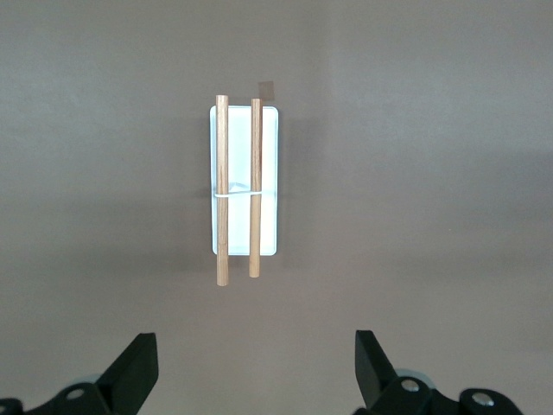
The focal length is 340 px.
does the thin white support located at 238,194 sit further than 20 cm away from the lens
yes
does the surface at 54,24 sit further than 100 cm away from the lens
no
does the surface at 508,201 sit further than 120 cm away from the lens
no
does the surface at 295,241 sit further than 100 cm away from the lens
no
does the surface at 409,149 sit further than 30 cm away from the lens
yes
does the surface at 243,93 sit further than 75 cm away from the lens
no
